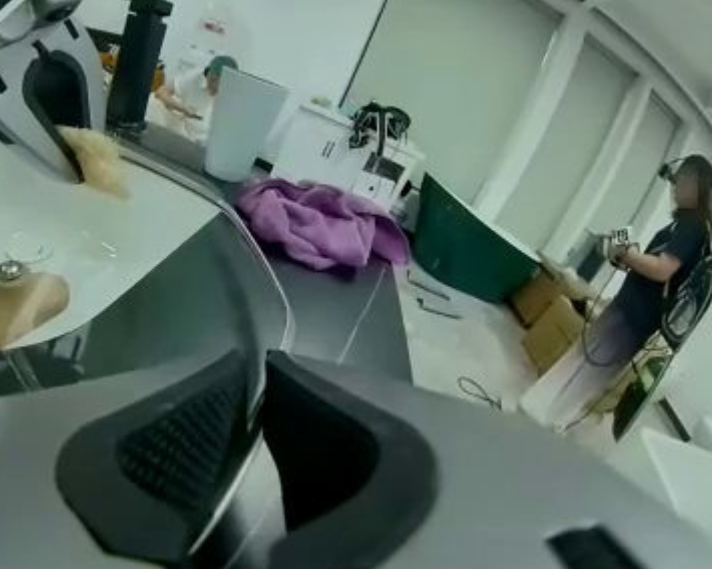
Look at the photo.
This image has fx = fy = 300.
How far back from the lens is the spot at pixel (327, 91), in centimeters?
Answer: 226.5
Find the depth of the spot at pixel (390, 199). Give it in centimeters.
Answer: 228.4
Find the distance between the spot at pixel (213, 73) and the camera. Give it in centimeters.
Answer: 140.0
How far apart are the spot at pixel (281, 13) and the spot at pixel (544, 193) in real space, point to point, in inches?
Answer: 116.9
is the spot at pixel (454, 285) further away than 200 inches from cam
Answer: No
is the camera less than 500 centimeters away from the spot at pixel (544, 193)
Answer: Yes
